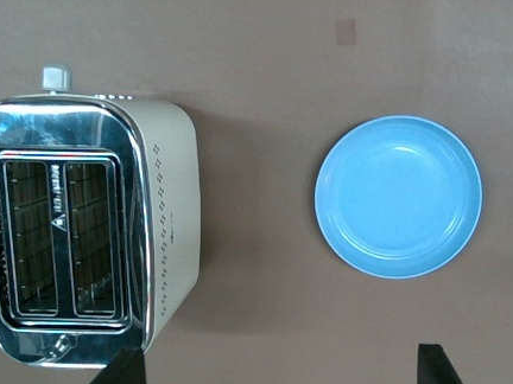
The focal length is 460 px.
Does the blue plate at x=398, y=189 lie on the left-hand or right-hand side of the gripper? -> right
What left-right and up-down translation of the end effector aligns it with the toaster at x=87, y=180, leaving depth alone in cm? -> left 19.4 centimetres, then up 4.2 centimetres
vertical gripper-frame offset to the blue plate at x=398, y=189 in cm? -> up 2.0 centimetres
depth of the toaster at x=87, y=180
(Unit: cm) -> around 41.1 centimetres
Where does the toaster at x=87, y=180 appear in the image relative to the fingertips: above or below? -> above
